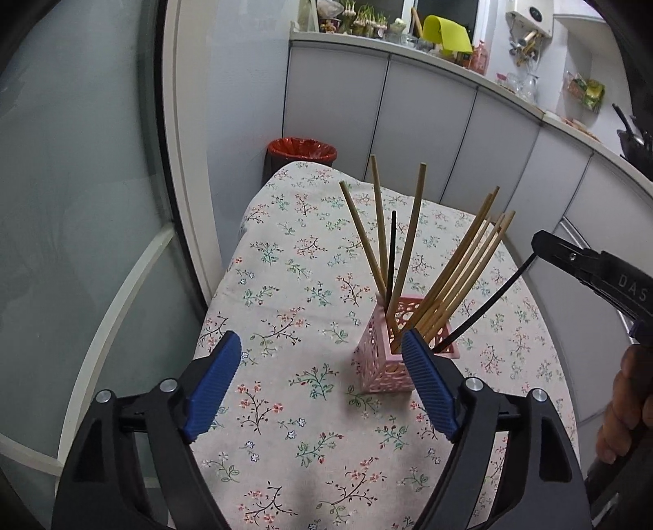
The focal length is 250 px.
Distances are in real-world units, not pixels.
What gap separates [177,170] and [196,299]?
18.1cm

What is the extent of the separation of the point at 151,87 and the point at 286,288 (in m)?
0.303

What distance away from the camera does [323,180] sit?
55.3 centimetres

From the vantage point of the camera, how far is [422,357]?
8.9 centimetres

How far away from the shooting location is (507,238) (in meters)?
1.054

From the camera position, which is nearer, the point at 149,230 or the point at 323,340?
the point at 149,230

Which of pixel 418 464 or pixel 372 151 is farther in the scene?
pixel 372 151

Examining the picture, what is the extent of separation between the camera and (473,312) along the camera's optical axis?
36.9 centimetres

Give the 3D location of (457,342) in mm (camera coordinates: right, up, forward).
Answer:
(201, -109, 324)

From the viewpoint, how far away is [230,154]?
57.0cm

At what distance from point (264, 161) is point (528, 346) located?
95.6 centimetres

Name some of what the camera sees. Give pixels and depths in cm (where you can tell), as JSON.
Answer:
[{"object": "pink lattice holder", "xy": [384, 363], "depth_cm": 20.3}, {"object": "glass door", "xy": [82, 204]}, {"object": "red liner", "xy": [302, 151]}]

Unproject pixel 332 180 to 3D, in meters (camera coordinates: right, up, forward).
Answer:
(0.025, 0.209, 0.562)

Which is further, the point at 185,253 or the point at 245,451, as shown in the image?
the point at 185,253

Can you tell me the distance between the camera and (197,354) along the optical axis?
0.858 feet

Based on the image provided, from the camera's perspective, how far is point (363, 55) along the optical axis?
27.73 inches

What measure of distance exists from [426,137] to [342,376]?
1037 mm

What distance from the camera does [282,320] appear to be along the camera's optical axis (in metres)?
0.321
